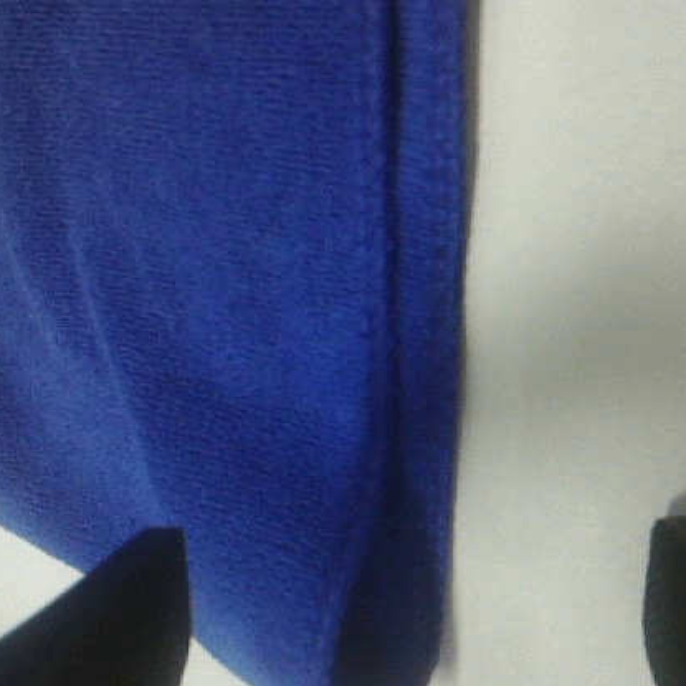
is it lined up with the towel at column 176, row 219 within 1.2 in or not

No.

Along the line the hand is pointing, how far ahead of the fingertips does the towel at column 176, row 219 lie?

Roughly 0.043 m ahead of the tips.

